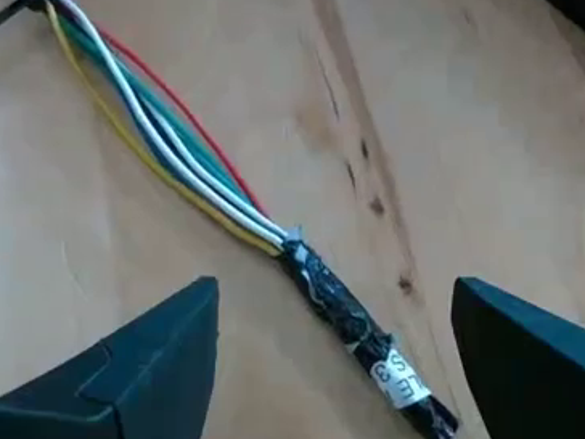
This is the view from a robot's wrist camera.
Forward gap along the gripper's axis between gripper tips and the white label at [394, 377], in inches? 0.9 in
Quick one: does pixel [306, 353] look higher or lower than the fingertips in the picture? lower
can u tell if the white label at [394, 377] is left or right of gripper right
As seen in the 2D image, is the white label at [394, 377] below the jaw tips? yes
